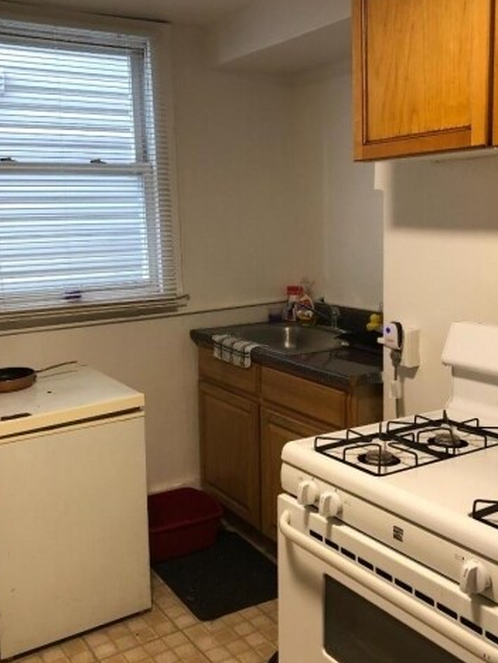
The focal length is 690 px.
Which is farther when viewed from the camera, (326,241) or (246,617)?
(326,241)

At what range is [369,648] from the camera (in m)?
1.42

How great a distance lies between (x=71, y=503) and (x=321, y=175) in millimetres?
1954

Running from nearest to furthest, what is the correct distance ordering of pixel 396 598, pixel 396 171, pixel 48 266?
pixel 396 598
pixel 396 171
pixel 48 266

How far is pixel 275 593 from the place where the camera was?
2660 millimetres

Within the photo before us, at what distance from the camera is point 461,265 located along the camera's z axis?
2035 millimetres

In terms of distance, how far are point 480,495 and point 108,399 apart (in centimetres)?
138

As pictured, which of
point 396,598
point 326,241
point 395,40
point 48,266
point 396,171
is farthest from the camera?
point 326,241

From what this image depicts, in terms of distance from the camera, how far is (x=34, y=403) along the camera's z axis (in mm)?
2330

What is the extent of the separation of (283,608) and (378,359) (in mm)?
1155

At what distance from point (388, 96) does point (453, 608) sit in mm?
1273

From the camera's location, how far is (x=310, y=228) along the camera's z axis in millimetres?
3514

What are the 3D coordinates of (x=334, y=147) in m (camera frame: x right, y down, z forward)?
(0.40, -0.87, 3.26)

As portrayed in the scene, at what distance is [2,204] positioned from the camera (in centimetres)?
278

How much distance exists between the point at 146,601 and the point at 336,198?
1973mm

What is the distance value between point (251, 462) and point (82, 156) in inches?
59.0

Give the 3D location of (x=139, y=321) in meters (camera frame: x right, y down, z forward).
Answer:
(-0.50, -0.05, 3.17)

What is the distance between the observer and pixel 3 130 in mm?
2753

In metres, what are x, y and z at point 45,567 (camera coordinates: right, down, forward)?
(-0.68, 0.79, 2.31)

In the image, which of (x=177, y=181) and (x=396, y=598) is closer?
(x=396, y=598)

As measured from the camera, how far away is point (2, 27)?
270cm

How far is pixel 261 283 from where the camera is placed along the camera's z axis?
11.5 ft

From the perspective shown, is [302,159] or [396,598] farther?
[302,159]
